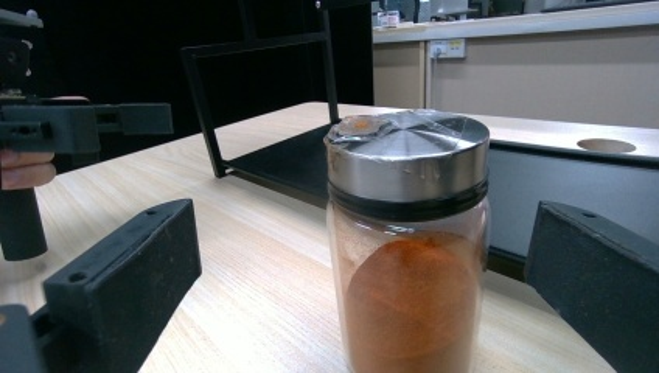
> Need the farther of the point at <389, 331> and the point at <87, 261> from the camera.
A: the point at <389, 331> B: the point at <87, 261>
A: the point at <389, 331>
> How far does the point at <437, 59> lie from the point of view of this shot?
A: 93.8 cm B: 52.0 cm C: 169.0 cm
C: 169.0 cm
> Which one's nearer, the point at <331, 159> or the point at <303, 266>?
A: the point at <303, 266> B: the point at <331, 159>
B: the point at <331, 159>
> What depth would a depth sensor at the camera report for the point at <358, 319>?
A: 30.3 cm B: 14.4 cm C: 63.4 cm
B: 14.4 cm
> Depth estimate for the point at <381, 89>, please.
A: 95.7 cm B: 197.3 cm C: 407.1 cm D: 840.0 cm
B: 197.3 cm
